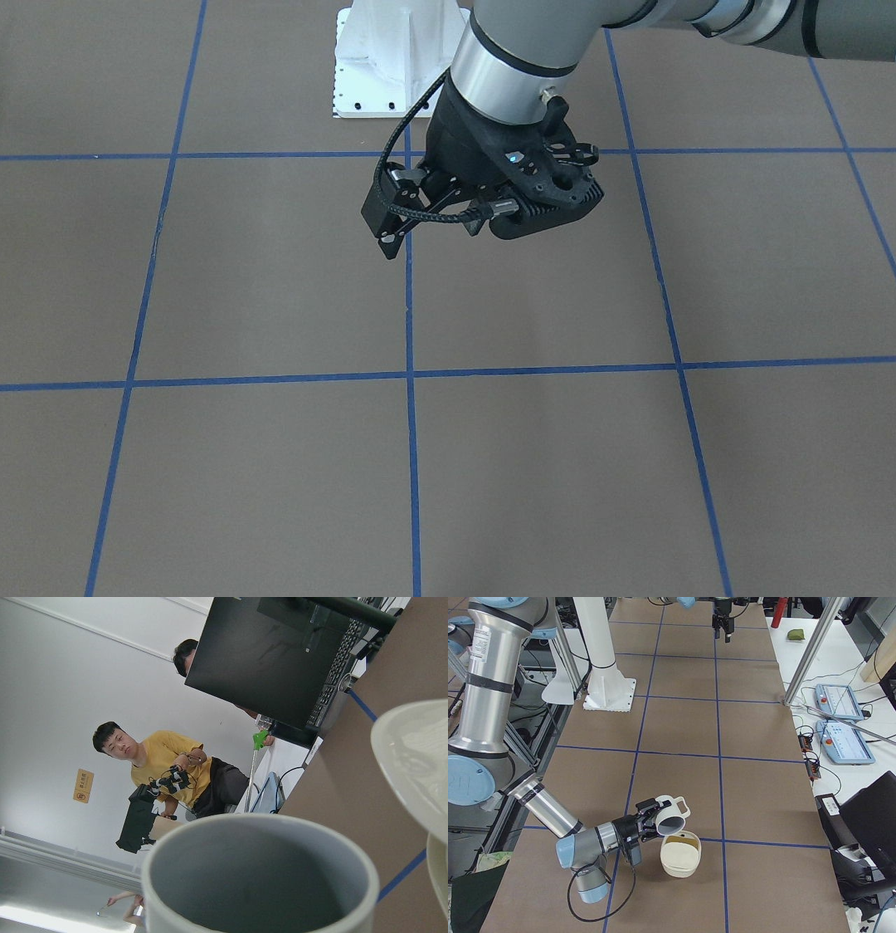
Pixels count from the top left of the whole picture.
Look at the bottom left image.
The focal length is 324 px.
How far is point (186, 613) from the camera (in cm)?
239.6
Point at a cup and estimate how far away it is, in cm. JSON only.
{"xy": [259, 877], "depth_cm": 15.6}
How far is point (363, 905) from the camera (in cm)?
10.2
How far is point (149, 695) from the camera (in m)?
2.715
